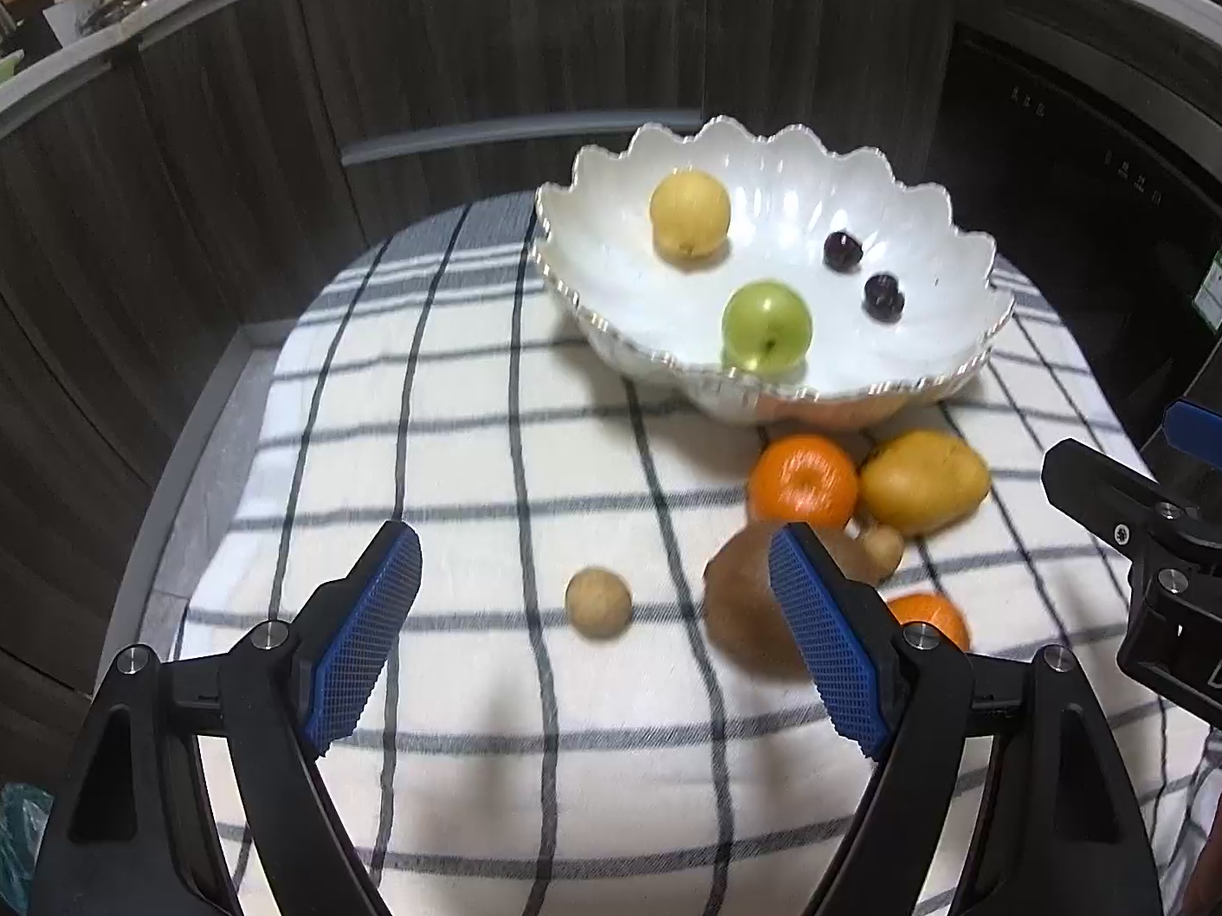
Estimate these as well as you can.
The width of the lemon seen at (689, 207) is 0.052m.
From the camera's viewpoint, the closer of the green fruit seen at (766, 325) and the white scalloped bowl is the green fruit.
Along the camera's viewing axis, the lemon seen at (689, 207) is 0.316m out.
